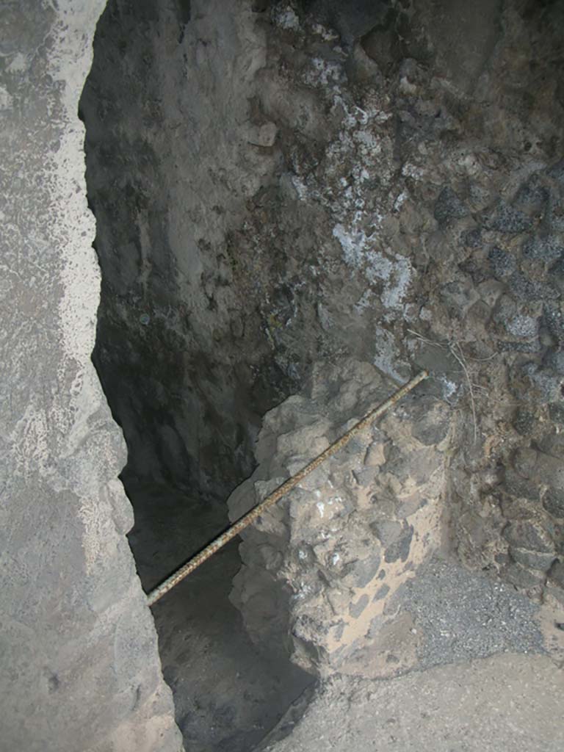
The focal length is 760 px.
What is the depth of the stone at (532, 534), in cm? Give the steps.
Opposite edges: (503, 534), (554, 542)
Actual size ≈ 13.4 cm
Size in the image = sqrt((554 - 503)^2 + (542 - 534)^2) = 52 px
Depth = focal length * actual size / size in the image = 760 * 13.4 / 52 = 195.8 cm
